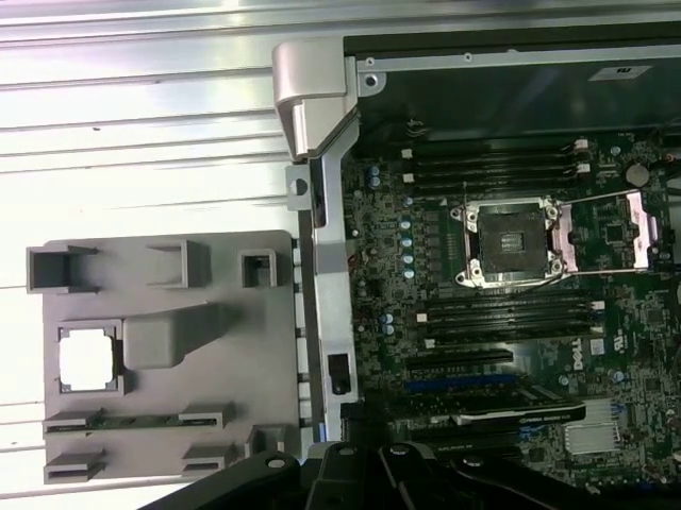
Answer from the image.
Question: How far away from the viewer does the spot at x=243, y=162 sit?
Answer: 37.7 cm

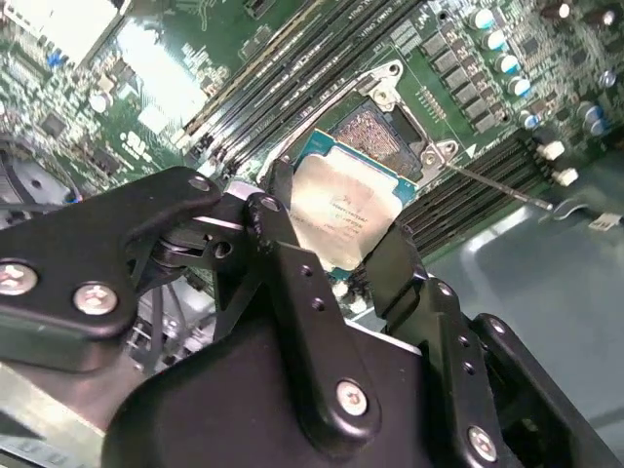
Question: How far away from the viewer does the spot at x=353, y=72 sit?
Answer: 20.0 cm

